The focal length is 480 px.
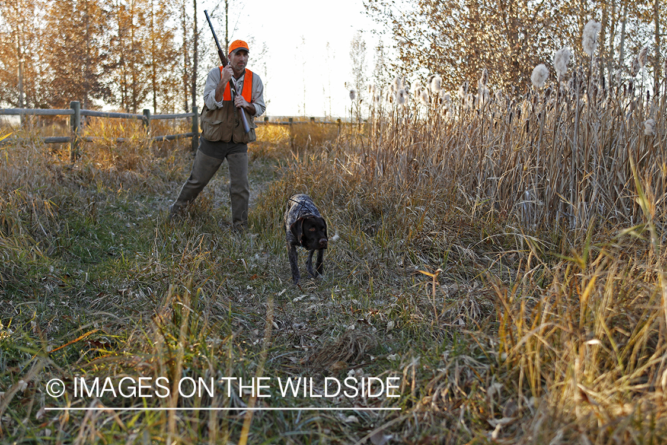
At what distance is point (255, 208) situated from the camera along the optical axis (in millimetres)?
6723

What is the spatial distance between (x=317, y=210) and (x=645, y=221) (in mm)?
2619

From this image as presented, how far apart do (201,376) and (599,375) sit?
1739mm

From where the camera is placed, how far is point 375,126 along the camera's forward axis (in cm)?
641

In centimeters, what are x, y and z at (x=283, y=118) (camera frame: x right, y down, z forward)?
(-205, -425, 1955)

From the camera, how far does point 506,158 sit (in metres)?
4.77

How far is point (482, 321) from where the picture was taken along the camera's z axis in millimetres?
2830

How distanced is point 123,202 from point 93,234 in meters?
1.66

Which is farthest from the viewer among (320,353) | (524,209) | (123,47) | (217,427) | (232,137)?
(123,47)

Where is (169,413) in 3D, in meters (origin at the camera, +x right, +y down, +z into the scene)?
(-0.68, 0.79, 1.98)

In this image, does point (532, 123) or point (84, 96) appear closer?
point (532, 123)

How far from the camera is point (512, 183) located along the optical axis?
4578 mm

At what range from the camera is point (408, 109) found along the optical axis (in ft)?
19.6

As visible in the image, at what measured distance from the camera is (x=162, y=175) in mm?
8641

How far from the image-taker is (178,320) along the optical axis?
2.68 m

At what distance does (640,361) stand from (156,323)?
2.37m

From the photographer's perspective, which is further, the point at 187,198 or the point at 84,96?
the point at 84,96

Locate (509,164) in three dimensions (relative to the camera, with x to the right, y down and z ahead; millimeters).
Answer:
(1720, -571, 4645)

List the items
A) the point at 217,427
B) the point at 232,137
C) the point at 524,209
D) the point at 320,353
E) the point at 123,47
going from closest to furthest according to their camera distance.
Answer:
1. the point at 217,427
2. the point at 320,353
3. the point at 524,209
4. the point at 232,137
5. the point at 123,47

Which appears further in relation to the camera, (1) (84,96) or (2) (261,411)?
(1) (84,96)

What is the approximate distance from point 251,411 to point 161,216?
4490 millimetres

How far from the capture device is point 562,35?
1127 cm

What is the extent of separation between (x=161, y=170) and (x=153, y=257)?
4998mm
